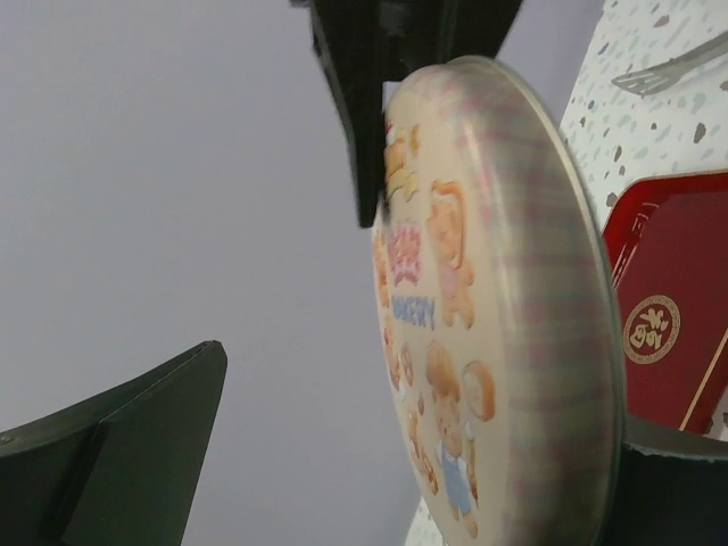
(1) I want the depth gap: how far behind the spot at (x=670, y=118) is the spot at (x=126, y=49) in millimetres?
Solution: 186
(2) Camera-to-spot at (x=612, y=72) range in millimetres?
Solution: 545
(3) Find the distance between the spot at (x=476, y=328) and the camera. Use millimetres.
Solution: 79
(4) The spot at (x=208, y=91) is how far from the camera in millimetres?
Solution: 614
